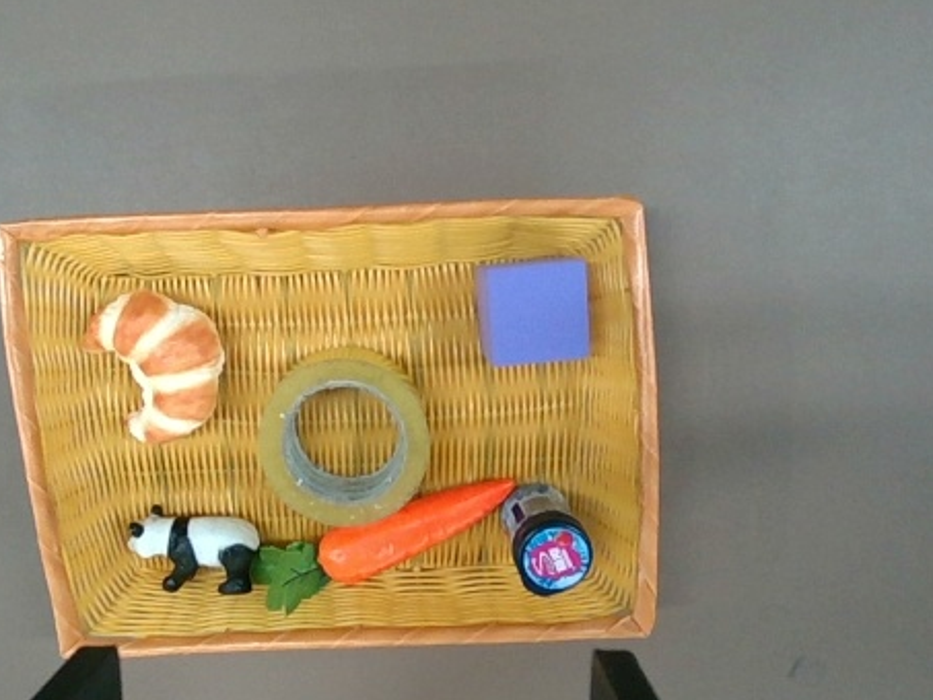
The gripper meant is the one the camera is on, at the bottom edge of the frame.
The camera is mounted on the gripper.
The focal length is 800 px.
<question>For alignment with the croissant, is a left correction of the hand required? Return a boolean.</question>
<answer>True</answer>
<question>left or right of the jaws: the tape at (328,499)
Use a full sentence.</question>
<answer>Relative to the end effector, the tape falls on the left.</answer>
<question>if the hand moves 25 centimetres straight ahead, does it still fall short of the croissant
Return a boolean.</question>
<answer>True</answer>
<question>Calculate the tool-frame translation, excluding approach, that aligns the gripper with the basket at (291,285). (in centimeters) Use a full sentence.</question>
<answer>It's 6.9 centimetres to the left and 10.4 centimetres up in the gripper's frame.</answer>
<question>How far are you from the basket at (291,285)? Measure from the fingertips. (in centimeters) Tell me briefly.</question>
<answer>The basket lies roughly 41.3 centimetres from the fingertips.</answer>
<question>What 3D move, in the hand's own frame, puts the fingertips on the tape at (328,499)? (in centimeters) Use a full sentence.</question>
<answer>Go 4.1 centimetres to the left, 3.7 centimetres down and 36.0 centimetres forward.</answer>
